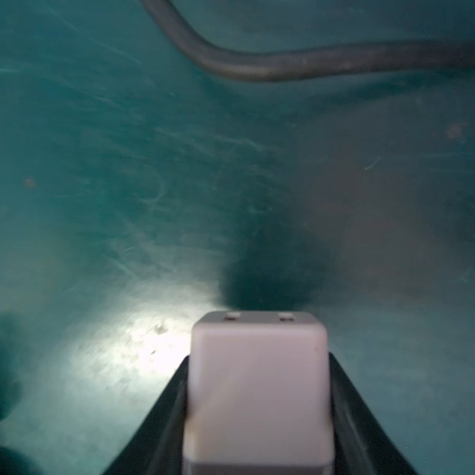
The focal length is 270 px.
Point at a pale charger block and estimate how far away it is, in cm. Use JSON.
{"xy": [233, 380], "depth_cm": 7.0}
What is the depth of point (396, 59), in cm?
9.5
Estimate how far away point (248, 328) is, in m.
0.07
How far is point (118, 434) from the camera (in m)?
0.13
